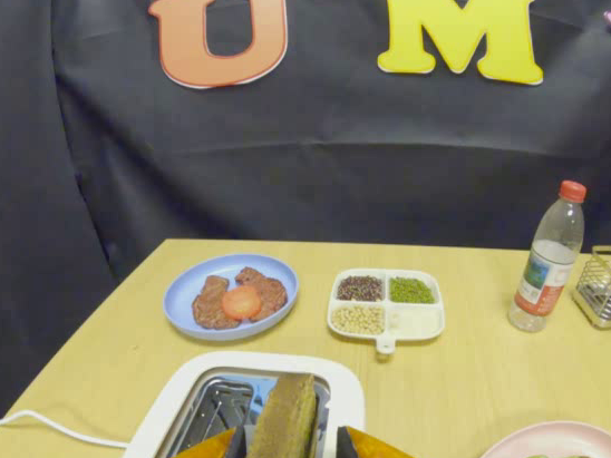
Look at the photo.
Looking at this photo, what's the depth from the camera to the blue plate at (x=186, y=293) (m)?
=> Estimated at 0.536 m.
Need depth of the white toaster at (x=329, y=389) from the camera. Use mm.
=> Around 181 mm.
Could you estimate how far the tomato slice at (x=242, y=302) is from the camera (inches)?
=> The camera is 19.4 in from the tomato slice at (x=242, y=302).
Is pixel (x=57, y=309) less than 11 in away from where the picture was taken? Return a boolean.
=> false
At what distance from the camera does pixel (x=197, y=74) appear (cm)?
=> I'd estimate 68.7 cm.
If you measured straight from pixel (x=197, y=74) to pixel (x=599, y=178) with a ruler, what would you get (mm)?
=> The distance is about 973 mm.
